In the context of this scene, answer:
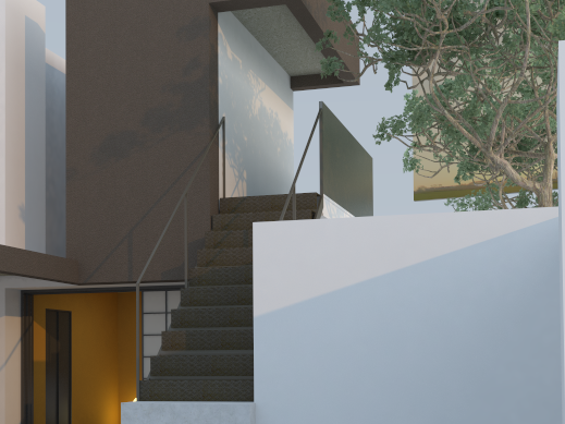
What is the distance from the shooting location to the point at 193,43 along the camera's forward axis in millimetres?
10879

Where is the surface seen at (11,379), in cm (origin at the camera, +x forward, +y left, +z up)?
(1141, 328, -202)

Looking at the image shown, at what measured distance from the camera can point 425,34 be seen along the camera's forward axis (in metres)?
9.46

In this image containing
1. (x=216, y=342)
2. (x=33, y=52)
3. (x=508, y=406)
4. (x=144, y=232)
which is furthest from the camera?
(x=33, y=52)

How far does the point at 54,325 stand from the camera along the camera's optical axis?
12.6m

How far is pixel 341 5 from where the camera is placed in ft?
33.9

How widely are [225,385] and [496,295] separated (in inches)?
94.8

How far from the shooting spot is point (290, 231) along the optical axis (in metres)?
8.04

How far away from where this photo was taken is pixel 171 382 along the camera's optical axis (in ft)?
27.3

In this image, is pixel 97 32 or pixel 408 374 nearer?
pixel 408 374

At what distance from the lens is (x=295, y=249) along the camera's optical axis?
26.3ft

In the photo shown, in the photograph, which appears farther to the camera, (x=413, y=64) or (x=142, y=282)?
(x=142, y=282)

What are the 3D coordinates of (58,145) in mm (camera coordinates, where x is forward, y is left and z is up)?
(14704, 3399, 996)

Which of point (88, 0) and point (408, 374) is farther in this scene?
point (88, 0)

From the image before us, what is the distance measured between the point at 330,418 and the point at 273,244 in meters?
1.51

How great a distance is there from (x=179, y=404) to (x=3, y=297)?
435 cm

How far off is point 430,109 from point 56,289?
492cm

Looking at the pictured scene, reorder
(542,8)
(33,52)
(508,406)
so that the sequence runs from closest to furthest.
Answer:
(508,406) < (542,8) < (33,52)

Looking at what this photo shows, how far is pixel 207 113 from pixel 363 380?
4.15 meters

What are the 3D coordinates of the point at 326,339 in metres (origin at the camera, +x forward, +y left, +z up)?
(7.82, -0.36, -1.04)

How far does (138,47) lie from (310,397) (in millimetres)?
5028

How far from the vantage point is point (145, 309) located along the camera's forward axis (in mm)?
11419

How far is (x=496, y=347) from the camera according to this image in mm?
7455
